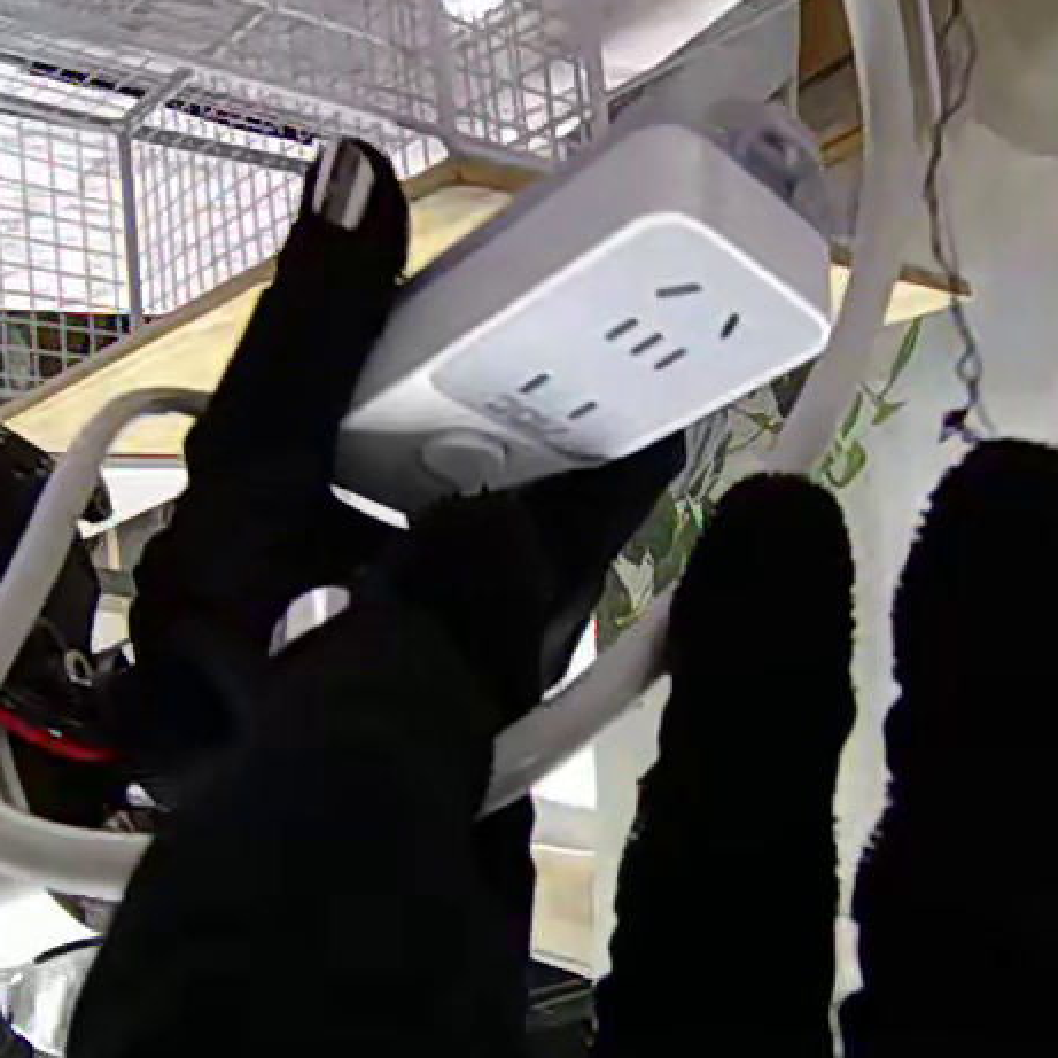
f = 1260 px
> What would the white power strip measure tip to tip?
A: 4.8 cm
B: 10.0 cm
B
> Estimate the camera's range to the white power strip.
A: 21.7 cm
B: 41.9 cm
A
